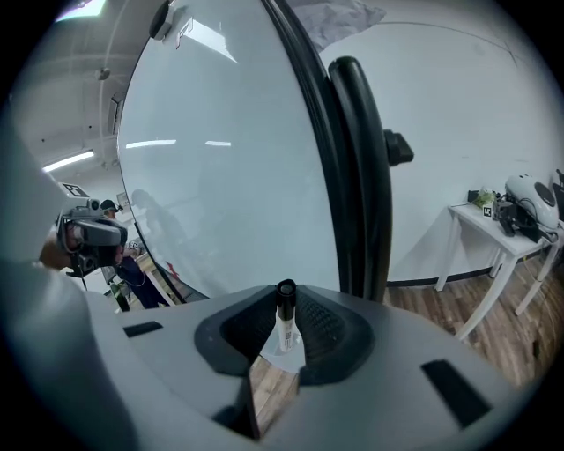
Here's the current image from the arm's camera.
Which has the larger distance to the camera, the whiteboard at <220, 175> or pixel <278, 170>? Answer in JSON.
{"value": "whiteboard at <220, 175>"}
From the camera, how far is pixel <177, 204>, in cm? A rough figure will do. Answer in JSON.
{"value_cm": 20}
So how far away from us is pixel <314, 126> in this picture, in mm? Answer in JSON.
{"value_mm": 77}
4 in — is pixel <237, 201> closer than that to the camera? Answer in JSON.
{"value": false}
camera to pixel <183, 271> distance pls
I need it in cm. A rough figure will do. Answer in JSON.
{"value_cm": 36}
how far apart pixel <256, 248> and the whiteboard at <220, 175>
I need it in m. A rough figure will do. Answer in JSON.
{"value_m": 0.09}
